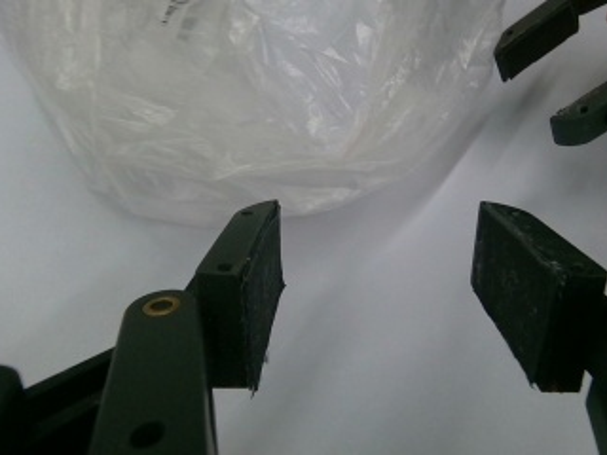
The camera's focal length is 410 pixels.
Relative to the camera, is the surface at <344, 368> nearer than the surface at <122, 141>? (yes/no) Yes
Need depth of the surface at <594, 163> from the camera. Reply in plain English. The camera is 21.2cm from the surface at <594, 163>.
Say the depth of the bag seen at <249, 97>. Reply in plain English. It's 20.3cm away.
